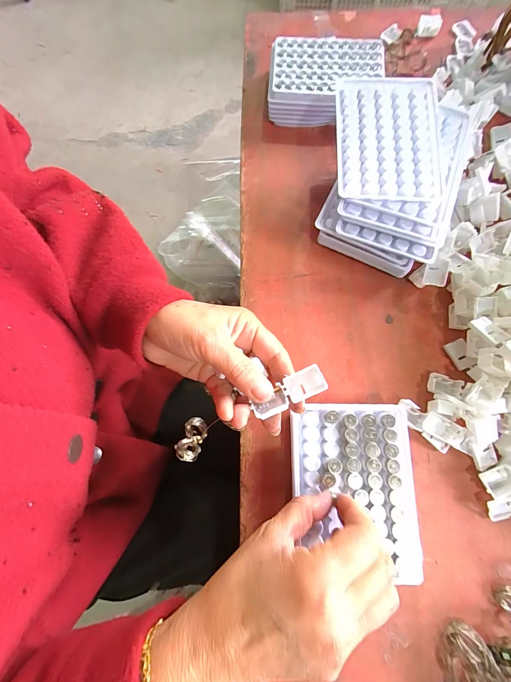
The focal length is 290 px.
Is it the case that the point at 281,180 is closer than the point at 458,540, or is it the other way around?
the point at 458,540

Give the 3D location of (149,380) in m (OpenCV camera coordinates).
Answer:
(-0.127, 0.048, 0.351)

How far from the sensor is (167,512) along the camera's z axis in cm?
33.1

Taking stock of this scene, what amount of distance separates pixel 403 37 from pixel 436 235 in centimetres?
30.4

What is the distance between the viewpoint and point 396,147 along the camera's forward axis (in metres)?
0.265

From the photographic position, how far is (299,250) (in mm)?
306

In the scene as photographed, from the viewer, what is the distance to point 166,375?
34.8 centimetres

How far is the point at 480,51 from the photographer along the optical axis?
1.162 ft

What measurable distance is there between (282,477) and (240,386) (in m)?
0.107

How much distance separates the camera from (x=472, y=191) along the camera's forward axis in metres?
0.290

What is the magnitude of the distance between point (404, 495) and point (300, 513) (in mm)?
90

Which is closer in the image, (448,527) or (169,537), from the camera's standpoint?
(448,527)

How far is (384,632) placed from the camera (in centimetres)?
22.8

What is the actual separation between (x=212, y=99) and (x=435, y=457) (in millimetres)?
1255

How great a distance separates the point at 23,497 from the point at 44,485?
0.011 metres

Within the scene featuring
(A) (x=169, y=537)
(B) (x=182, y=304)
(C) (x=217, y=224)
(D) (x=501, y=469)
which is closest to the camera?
(B) (x=182, y=304)

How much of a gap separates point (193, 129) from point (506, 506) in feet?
3.886

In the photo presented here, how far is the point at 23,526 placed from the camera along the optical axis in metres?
0.190

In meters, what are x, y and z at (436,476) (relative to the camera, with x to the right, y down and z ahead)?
(0.158, 0.118, 0.254)

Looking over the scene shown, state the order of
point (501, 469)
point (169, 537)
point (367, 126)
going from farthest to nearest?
point (169, 537), point (367, 126), point (501, 469)

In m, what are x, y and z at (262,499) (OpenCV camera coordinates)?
(0.006, 0.136, 0.251)

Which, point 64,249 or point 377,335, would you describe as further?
point 377,335

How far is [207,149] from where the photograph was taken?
984 mm
